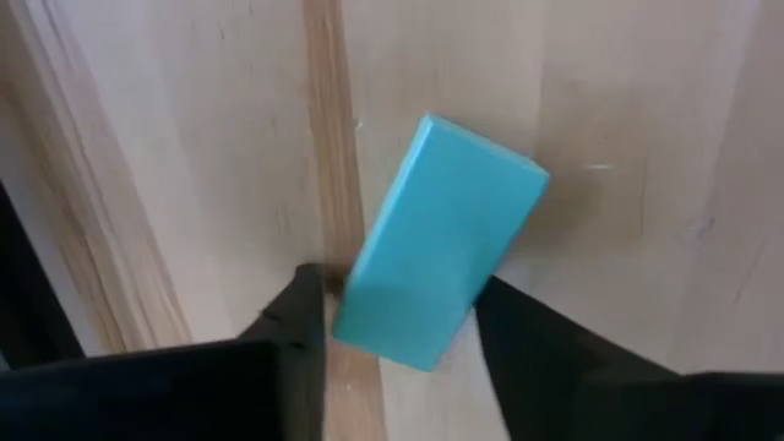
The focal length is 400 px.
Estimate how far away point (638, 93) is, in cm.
8.7
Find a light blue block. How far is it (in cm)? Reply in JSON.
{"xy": [467, 190], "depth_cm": 8.3}
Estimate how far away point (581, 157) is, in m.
0.093
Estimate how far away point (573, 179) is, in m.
0.095
